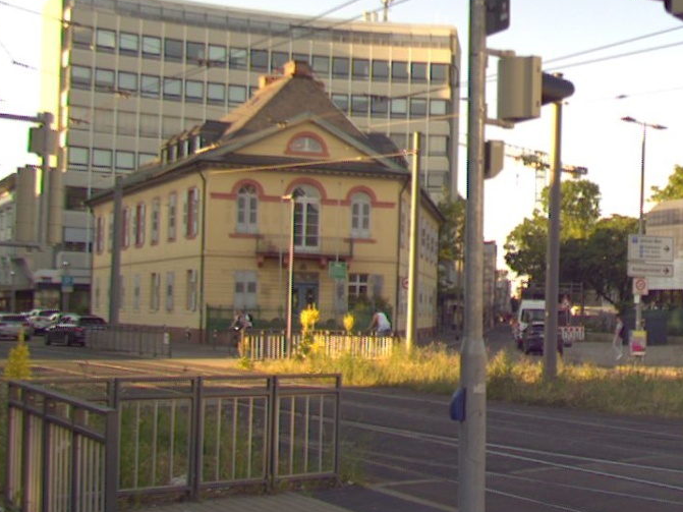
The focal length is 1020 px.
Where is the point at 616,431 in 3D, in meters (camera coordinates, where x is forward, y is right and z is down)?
(13.90, 3.84, 2.42)

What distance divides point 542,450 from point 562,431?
2.36 meters

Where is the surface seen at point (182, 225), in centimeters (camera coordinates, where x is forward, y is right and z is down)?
(5672, -800, -152)

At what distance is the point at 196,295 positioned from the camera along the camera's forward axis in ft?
178

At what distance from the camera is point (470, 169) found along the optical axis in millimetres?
5947

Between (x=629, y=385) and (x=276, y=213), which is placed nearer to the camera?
(x=629, y=385)

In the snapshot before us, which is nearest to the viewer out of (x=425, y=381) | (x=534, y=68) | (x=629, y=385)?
(x=534, y=68)

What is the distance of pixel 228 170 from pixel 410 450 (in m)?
42.0

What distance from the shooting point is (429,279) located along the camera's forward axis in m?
72.7

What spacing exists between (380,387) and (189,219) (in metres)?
35.6

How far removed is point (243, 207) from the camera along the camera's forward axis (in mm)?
53396

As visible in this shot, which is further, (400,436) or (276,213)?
(276,213)

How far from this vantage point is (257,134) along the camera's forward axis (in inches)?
2188

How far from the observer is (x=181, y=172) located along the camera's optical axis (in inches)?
2192

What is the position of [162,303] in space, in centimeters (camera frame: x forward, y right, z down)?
(5973, -952, 256)

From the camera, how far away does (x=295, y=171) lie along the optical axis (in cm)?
5329

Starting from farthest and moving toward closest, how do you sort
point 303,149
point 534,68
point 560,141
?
point 303,149 → point 560,141 → point 534,68

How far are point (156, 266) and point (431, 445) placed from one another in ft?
164

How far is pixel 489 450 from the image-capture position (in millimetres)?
12064

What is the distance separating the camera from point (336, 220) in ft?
177

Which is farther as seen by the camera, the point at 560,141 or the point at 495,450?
the point at 560,141

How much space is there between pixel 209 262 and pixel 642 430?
4025 centimetres

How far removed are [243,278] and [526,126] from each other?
47.5 meters
